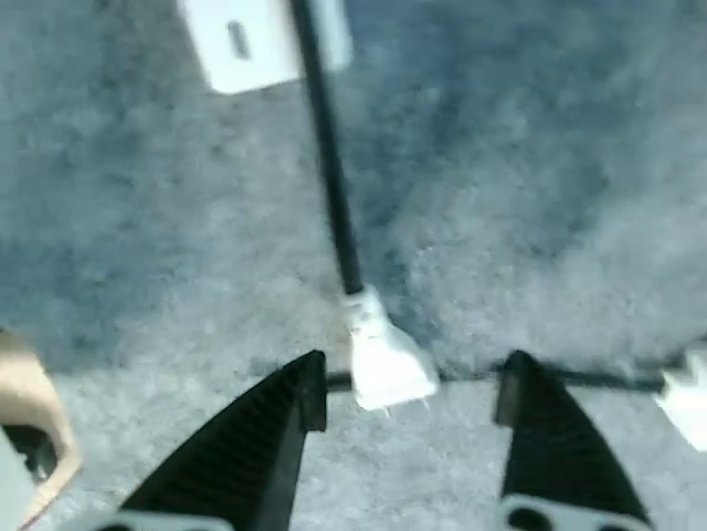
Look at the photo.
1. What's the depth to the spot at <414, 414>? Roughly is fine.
0.17 m
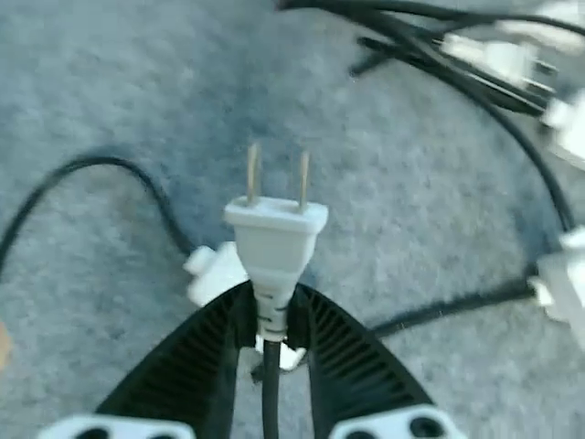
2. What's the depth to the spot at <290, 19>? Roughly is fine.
0.20 m
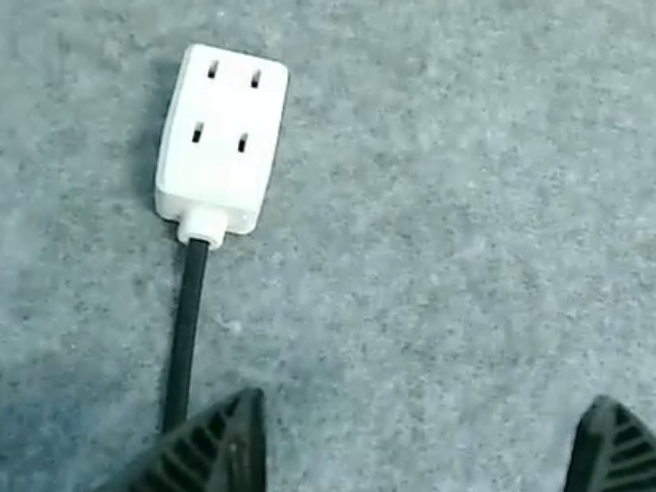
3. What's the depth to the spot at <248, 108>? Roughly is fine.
0.20 m
